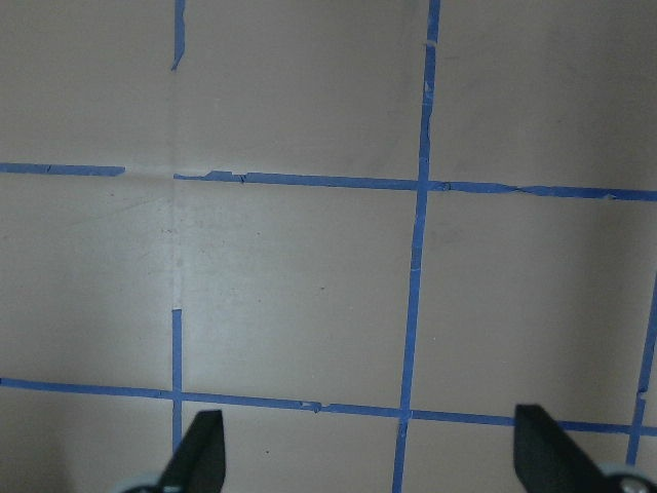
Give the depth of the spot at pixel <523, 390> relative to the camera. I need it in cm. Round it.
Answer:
49
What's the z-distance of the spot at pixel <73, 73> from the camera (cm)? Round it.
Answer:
48
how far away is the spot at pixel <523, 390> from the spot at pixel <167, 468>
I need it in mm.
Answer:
458
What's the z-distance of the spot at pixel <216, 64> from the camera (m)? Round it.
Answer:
0.47
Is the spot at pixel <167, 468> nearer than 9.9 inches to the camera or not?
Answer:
yes
